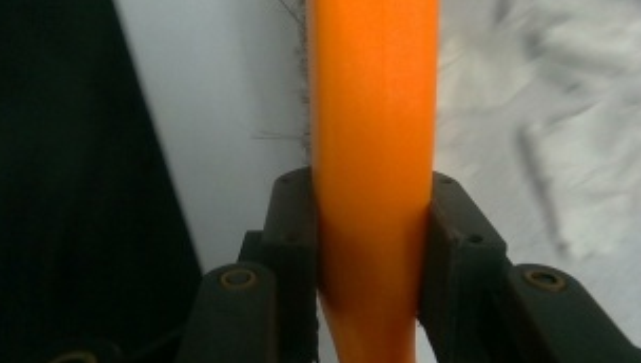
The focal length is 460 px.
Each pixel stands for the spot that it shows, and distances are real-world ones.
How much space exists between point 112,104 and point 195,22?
0.052 m

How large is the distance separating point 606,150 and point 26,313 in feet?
0.879

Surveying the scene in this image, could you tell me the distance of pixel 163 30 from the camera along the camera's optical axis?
0.177 m

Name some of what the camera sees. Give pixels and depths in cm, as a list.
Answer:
- scraps [614,87]: 16.2 cm
- orange handle [372,119]: 8.1 cm

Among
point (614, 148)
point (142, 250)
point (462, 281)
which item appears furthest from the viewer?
point (142, 250)

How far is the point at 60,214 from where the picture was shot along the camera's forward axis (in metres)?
0.210

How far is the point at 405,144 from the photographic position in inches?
3.27

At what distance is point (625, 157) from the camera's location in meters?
0.162

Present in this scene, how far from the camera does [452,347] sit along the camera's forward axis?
0.259 feet

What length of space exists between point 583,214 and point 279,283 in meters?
0.135

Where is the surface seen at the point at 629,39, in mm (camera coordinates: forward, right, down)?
(160, 109, -50)

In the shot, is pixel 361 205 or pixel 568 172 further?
pixel 568 172

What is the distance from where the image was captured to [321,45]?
82 millimetres

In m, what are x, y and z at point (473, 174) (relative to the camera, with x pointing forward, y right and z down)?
(0.168, 0.056, -0.003)

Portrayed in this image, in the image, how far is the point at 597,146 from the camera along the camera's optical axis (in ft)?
0.534

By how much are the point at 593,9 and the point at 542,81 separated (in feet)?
0.096

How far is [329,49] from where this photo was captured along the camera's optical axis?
81 millimetres

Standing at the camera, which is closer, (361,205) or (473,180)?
(361,205)
